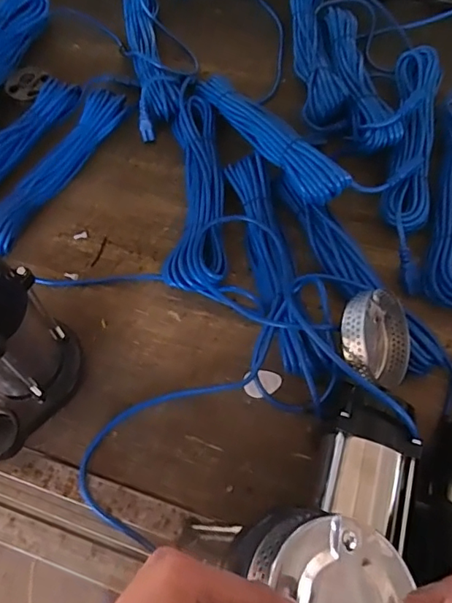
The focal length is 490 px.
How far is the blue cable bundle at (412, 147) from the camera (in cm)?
73.7
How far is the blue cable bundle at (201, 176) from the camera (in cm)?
75.1
